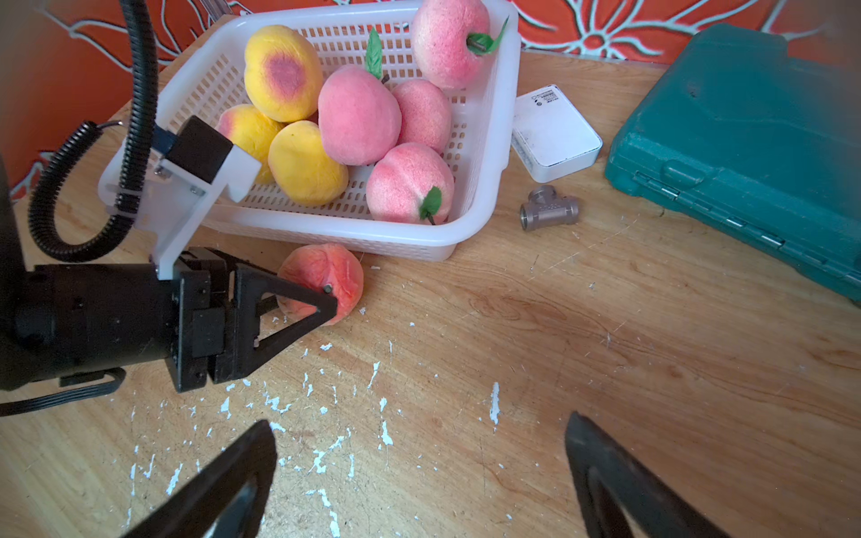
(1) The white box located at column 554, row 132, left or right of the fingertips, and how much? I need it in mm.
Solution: Just about 138 millimeters to the right.
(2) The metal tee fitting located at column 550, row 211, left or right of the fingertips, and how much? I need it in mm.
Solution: Just about 117 millimeters to the right.
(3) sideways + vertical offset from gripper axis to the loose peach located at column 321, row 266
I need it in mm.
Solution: It's 82 millimeters to the left and 23 millimeters down.
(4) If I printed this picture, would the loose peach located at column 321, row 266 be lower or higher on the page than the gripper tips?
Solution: The loose peach located at column 321, row 266 is higher in the picture.
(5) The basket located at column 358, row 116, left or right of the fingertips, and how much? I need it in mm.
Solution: Just about 54 millimeters to the left.
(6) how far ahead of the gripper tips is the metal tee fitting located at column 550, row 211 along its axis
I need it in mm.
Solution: 207 millimeters ahead.
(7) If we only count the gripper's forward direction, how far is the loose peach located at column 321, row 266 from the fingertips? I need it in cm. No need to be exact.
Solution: 15 centimeters more.
